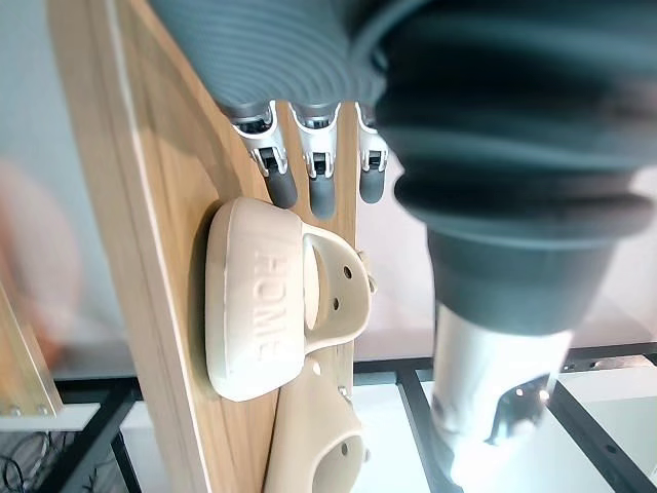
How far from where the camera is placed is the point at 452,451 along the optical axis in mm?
79

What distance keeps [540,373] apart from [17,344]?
1.632ft

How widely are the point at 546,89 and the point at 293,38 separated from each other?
0.042 metres

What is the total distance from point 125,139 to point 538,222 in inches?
3.12

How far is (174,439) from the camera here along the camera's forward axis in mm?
100

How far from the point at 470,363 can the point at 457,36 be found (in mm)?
63

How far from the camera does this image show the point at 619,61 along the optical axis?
3.5 centimetres

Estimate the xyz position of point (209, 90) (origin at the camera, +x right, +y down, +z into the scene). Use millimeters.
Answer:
(-30, -38, 73)

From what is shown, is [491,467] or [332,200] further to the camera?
[332,200]

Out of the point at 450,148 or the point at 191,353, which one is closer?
the point at 450,148

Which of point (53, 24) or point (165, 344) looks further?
point (165, 344)

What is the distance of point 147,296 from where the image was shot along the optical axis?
8.0 centimetres

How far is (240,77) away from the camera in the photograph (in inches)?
2.59

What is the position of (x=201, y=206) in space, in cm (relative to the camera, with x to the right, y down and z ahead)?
(-4.2, -1.5, 9.7)

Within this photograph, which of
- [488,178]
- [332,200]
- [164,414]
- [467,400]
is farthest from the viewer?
[332,200]

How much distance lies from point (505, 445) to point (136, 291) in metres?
0.096

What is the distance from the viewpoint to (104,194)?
0.228 ft

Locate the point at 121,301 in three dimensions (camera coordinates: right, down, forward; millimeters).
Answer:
(-55, 12, 80)

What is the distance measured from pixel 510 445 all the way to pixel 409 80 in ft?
0.262

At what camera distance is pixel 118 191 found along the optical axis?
6.9cm

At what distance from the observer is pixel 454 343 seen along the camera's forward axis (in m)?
0.075

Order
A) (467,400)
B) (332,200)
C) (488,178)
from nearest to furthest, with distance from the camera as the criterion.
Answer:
1. (488,178)
2. (467,400)
3. (332,200)

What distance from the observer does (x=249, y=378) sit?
0.114 meters
